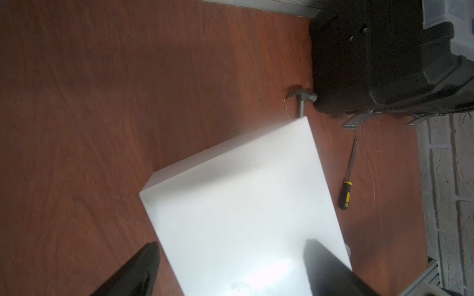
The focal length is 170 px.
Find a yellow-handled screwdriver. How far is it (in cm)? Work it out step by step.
Position in the image: (344, 196)
Opposite edges: (342, 209), (356, 134)
Span in pixels = sqrt((356 - 342)**2 + (209 - 134)**2) = 76 px
True span ~ 17.5 cm
Depth = focal length * true span / span in pixels = 170 * 17.5 / 76 = 39.1 cm
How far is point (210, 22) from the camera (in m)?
0.280
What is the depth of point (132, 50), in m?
0.232
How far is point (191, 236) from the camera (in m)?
0.120
